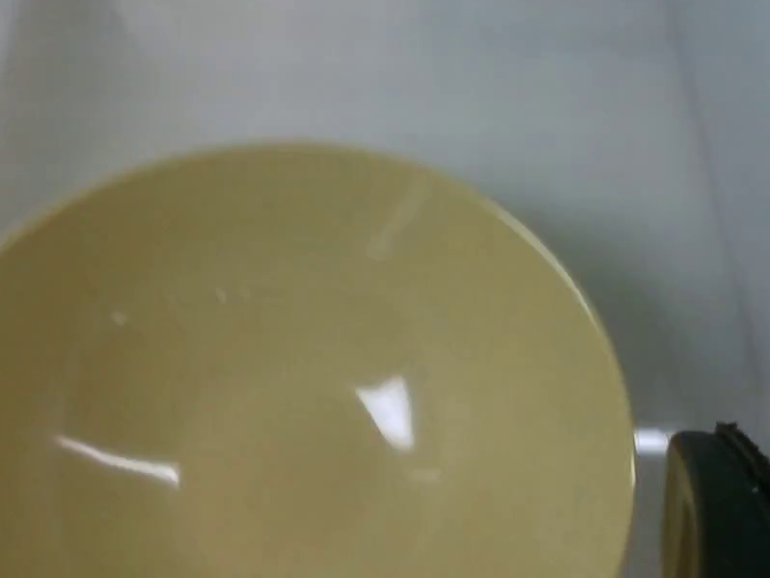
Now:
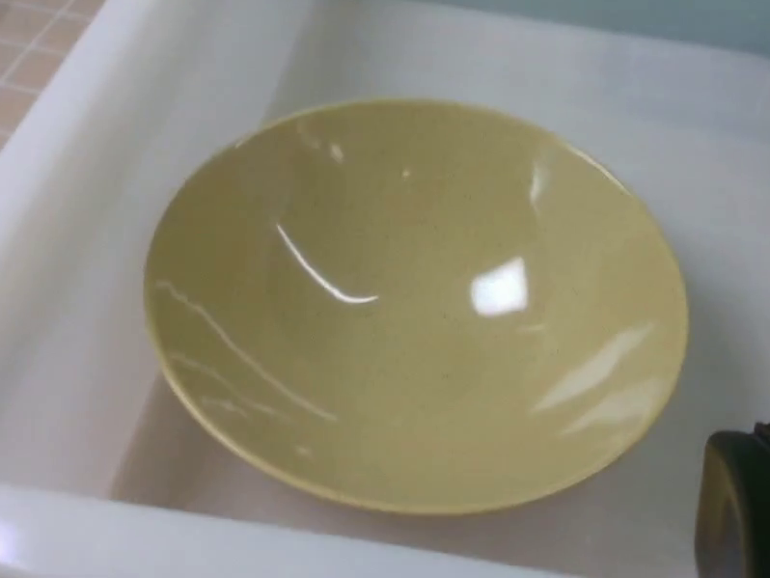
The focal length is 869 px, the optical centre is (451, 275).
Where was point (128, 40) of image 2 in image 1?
out of view
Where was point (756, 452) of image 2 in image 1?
on the gripper
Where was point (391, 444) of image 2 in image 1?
out of view
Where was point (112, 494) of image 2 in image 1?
out of view
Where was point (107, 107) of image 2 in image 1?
out of view
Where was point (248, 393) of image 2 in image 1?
out of view
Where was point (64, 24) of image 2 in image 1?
out of view
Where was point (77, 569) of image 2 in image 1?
out of view
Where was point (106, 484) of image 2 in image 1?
out of view
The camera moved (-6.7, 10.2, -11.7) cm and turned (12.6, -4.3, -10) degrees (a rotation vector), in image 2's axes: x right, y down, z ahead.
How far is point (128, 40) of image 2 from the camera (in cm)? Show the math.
In image 1: out of view, so can't triangulate
Depth: about 36.3 cm
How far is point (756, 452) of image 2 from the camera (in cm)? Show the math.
In image 1: it moves with the camera, so can't triangulate
Depth: about 10.6 cm
